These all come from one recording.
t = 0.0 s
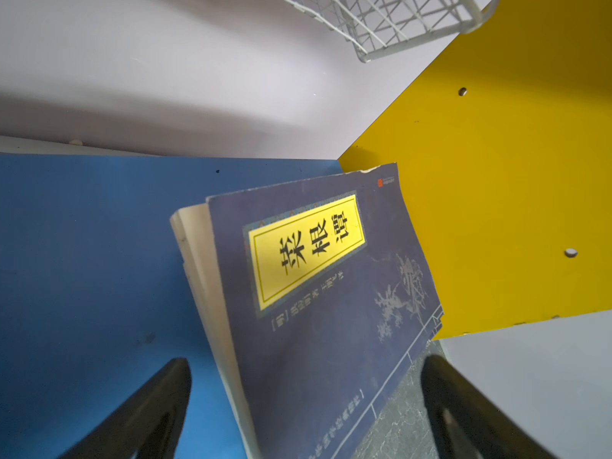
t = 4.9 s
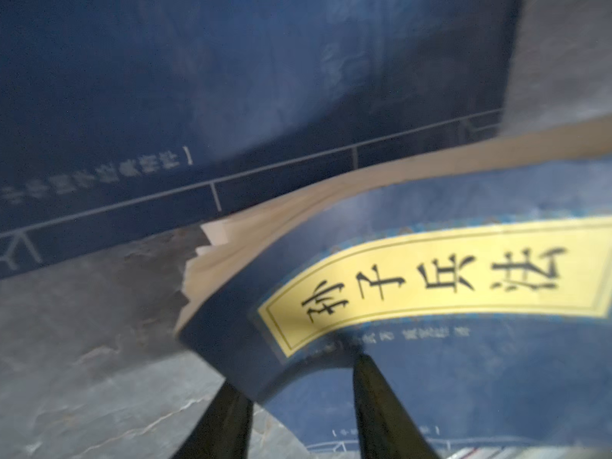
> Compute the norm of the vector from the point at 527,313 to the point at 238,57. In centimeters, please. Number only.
10
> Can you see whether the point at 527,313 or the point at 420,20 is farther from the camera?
point at 420,20
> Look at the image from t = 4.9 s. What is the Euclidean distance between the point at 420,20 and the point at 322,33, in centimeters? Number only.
4
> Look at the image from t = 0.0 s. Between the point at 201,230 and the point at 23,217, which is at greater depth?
point at 23,217
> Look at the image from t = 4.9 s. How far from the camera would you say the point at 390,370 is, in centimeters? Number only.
8
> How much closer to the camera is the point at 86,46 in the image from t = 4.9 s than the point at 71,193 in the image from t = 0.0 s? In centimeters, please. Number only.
8
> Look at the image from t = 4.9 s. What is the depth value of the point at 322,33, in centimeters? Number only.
8
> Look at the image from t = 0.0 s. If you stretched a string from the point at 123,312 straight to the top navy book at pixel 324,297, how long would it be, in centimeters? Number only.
10
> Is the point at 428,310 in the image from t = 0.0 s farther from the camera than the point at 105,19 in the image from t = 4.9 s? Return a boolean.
True
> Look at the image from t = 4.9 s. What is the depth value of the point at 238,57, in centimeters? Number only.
7
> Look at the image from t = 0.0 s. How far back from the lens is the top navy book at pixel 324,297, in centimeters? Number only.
13
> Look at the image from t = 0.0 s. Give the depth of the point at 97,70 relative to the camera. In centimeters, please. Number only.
24
